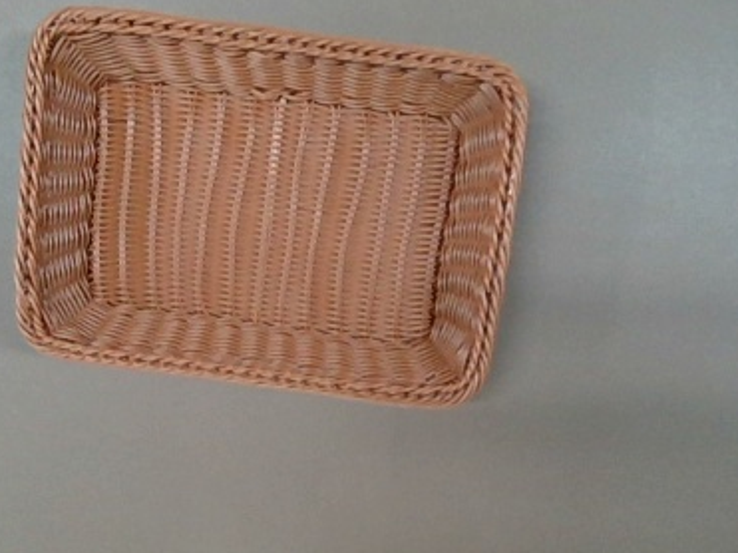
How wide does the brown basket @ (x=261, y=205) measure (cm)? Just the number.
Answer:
24.0
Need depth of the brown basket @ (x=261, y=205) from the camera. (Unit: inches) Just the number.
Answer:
23.4
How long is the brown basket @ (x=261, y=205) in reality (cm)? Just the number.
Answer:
34.4
